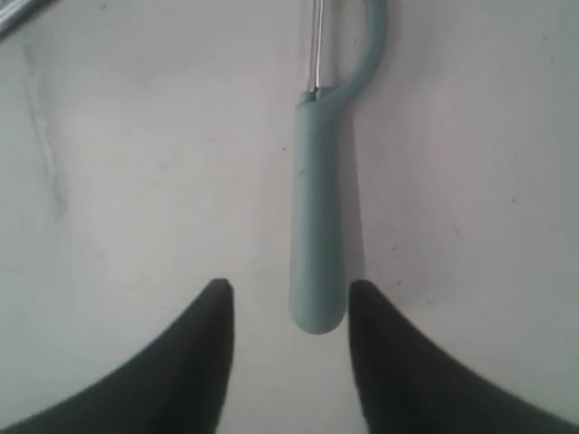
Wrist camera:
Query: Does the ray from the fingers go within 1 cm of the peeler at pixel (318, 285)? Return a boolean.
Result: False
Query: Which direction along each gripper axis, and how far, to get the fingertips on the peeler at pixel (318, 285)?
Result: 1.4 cm right / 2.5 cm down / 5.5 cm forward
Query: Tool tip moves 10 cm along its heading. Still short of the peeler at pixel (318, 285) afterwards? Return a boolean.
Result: False
